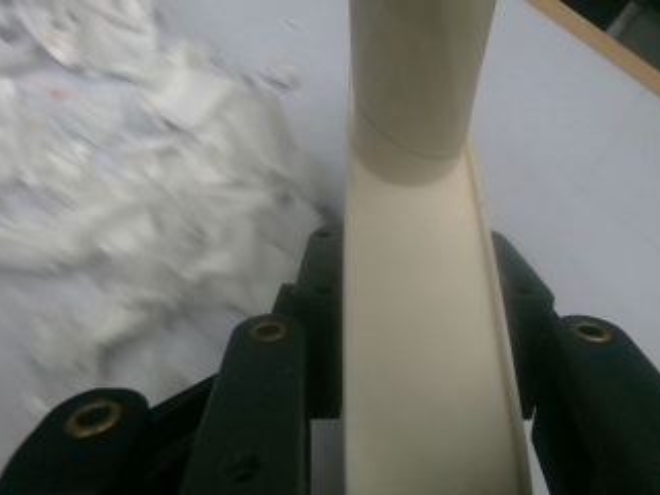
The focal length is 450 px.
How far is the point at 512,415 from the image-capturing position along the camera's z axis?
66mm

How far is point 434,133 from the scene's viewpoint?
89 mm

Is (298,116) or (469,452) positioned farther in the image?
(298,116)

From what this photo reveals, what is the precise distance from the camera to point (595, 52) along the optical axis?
309 mm

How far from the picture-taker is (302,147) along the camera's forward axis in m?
0.189

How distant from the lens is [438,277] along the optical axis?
80 millimetres

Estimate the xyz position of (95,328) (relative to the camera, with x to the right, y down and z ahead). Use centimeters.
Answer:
(-6.5, 2.3, 13.1)

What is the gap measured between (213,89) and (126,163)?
0.052 metres

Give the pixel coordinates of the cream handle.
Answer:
(425, 341)

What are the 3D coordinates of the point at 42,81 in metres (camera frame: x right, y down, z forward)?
(-0.105, -0.061, 0.173)

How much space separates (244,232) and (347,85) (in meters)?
0.102

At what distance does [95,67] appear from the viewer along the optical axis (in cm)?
18.1

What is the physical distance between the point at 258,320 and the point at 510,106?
224mm

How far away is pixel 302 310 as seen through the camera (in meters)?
0.082

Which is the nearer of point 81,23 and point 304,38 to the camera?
point 81,23

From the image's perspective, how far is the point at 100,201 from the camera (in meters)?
0.151

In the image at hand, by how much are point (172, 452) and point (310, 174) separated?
131 mm

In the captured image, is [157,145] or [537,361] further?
[157,145]
